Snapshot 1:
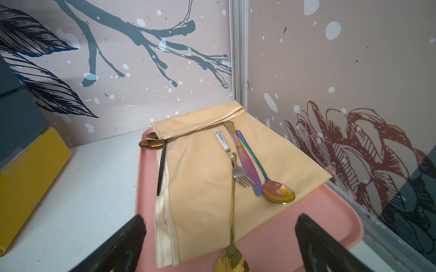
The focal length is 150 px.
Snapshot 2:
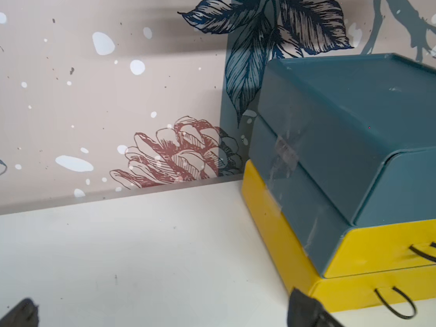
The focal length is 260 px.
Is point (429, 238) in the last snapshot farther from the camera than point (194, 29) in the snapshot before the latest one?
No
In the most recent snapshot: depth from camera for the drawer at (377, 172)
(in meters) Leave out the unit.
0.220
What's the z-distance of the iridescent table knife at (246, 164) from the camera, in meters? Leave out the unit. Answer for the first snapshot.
0.281
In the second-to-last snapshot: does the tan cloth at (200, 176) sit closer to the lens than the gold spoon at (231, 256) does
No
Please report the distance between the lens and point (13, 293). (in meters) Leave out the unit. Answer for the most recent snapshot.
0.296
